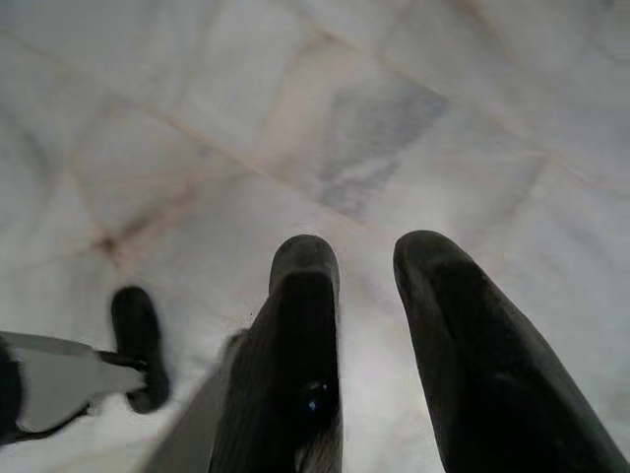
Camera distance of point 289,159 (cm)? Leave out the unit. 64.3
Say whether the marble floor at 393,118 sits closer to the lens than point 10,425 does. No.
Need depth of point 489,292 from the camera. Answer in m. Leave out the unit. 0.069
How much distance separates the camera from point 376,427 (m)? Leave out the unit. 0.624
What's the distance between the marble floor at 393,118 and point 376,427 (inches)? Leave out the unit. 19.6
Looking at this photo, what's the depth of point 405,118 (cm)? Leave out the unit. 64.6
